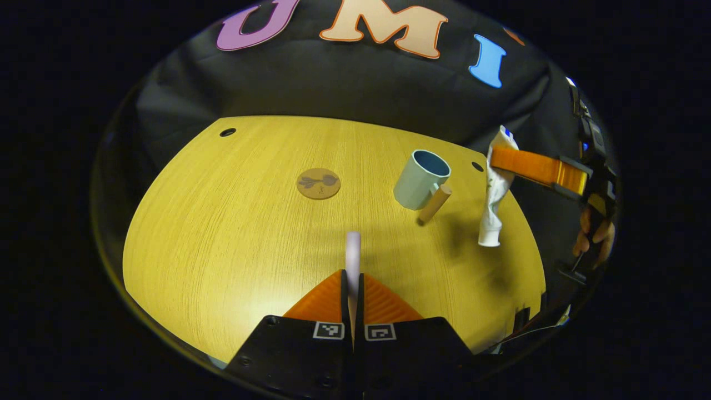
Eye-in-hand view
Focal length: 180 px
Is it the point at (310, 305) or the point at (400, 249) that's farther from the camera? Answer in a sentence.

Depth comparison of the point at (310, 305) and the point at (400, 249): the farther is the point at (400, 249).

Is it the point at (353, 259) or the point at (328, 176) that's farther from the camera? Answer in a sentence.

Depth comparison of the point at (353, 259) and the point at (328, 176): the farther is the point at (328, 176).

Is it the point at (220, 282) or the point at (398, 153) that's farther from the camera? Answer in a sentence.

Depth comparison of the point at (220, 282) and the point at (398, 153): the farther is the point at (398, 153).

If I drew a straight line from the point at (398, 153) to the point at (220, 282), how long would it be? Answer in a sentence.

From the point at (398, 153) to the point at (220, 282) it is 55.4 cm.

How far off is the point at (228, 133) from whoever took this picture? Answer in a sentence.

The distance from the camera to the point at (228, 133) is 39.6 cm.

